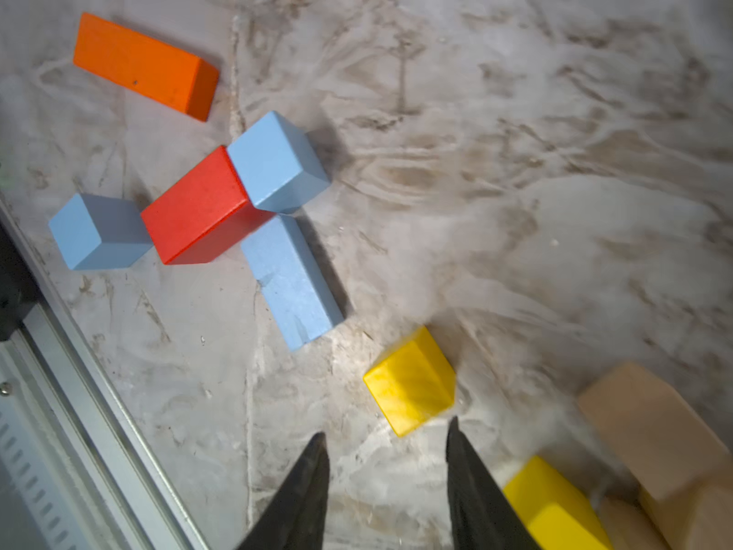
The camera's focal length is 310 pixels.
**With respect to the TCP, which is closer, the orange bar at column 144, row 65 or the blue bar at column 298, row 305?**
blue bar

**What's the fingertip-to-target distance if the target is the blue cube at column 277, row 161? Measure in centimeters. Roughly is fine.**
12

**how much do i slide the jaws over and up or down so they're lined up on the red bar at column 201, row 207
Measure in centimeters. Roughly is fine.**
left 9; up 5

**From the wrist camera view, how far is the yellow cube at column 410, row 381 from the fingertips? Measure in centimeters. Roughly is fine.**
4

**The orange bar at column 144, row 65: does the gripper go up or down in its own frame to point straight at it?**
up

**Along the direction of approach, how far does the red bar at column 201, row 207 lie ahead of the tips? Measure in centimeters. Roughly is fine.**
8

